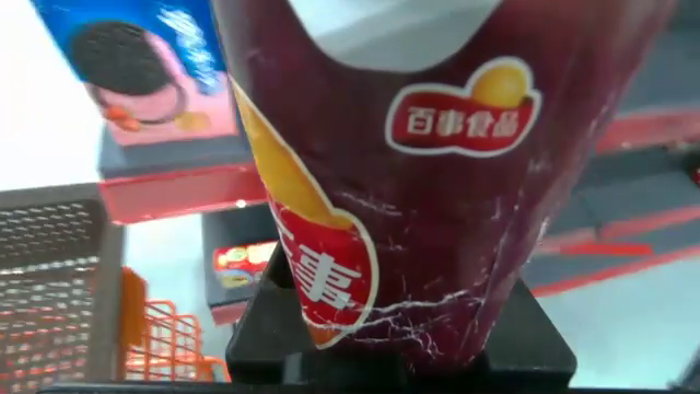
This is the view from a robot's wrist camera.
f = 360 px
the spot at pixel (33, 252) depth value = 0.33m
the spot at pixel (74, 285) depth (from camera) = 0.35m
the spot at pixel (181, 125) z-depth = 0.26m
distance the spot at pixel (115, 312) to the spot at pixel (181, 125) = 0.16m
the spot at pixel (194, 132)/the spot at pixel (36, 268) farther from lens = The spot at pixel (36, 268)
